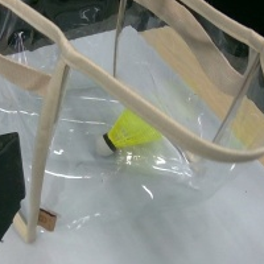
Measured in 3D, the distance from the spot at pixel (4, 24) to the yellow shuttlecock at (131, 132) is 181 mm.
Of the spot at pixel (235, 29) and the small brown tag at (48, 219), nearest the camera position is the spot at pixel (235, 29).
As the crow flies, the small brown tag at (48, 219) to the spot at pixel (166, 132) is 177 mm.
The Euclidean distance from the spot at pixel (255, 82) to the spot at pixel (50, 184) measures 246 mm.
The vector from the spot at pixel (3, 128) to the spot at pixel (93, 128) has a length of 115 mm.
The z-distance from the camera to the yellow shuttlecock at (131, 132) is 358 mm.
